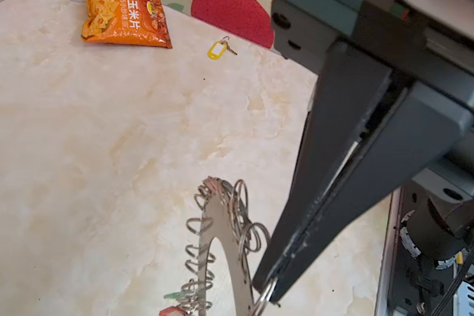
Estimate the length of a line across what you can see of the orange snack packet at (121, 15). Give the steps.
Physical size ~ 12.7 cm
Endpoints: (88, 15), (165, 17)
Size in the image = sqrt((165 - 88)**2 + (17 - 15)**2) = 77 px
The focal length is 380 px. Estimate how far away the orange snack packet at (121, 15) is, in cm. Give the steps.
Distance from the camera = focal length * physical size / size in the image = 380 * 12.7 / 77 = 62.7 cm
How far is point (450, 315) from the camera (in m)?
0.422
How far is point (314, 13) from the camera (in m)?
0.121
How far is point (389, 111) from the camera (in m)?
0.113
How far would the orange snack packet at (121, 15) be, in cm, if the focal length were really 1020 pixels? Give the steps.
Distance from the camera = focal length * physical size / size in the image = 1020 * 12.7 / 77 = 168.2 cm
